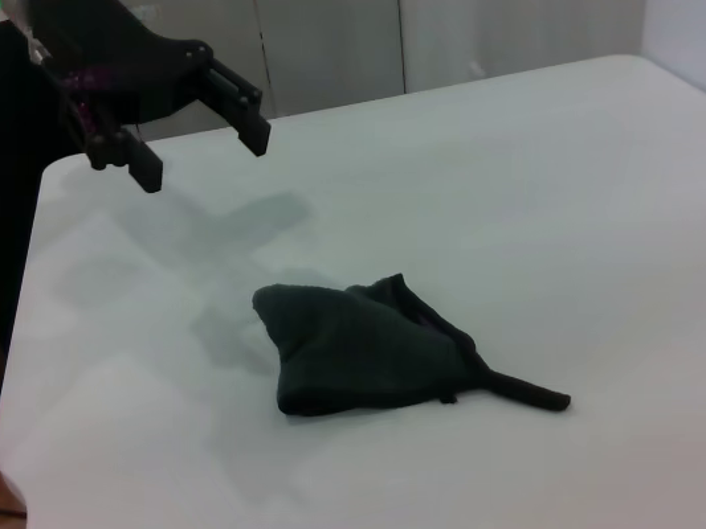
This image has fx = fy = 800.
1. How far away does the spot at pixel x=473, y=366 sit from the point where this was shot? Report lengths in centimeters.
Somewhere near 44.6 centimeters.
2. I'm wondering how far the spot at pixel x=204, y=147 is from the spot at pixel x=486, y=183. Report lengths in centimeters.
Best guess: 25.8 centimeters.
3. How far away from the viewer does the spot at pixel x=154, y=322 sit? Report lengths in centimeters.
Looks like 51.0 centimeters.
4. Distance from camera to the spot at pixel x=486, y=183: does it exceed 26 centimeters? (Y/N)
Y
